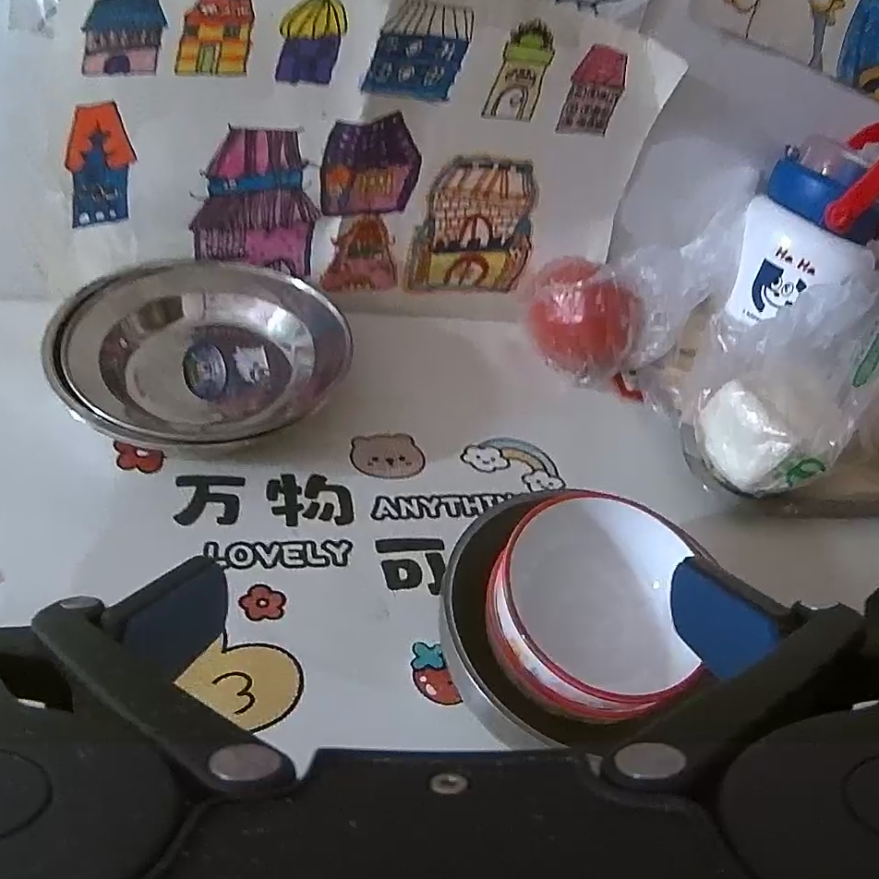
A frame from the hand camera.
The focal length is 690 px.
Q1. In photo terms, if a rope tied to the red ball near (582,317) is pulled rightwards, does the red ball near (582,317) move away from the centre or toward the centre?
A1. away from the centre

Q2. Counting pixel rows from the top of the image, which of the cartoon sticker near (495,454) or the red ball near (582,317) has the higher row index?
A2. the cartoon sticker

